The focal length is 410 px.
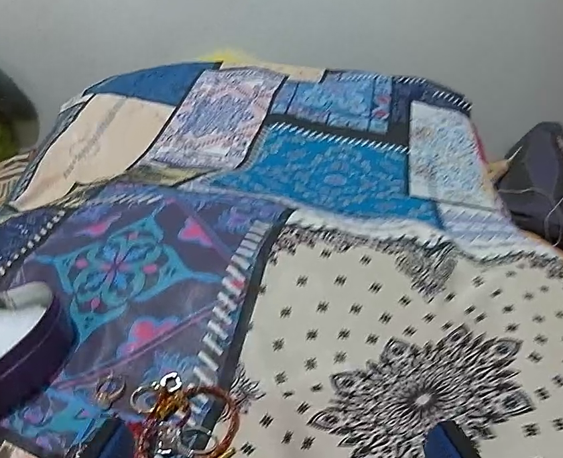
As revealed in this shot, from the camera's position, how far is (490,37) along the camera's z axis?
1.22m

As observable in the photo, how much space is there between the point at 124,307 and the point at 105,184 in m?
0.20

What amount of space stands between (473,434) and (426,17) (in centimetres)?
143.3

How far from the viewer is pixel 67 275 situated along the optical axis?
0.28 metres

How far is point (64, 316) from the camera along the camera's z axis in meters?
0.23

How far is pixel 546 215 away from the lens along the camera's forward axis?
113.6 cm

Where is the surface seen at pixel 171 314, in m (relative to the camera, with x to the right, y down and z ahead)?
(-0.069, 0.052, 0.249)

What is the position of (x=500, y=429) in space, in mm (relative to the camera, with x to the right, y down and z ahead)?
(89, 75, 134)

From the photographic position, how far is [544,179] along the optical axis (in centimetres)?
118.9

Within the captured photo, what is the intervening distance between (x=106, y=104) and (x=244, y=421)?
67.0 centimetres

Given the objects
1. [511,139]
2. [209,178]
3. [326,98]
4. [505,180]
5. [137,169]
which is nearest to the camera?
[209,178]

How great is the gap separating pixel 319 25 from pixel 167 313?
1.33 metres

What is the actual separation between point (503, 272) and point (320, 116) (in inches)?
19.27

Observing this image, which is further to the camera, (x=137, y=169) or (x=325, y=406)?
(x=137, y=169)

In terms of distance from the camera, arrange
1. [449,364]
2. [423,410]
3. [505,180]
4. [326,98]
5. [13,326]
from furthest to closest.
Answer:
1. [505,180]
2. [326,98]
3. [13,326]
4. [449,364]
5. [423,410]

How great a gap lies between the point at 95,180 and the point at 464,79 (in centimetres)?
128.2

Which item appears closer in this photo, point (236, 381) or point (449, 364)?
point (449, 364)

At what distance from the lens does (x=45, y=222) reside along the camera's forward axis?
35.6 centimetres

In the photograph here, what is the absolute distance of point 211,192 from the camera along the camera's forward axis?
0.40 m

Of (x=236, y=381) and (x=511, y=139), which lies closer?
(x=236, y=381)

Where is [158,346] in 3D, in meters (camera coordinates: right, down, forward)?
(-0.075, 0.069, 0.236)

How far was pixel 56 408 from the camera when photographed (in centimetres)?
19.7

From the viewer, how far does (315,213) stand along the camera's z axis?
36.1cm
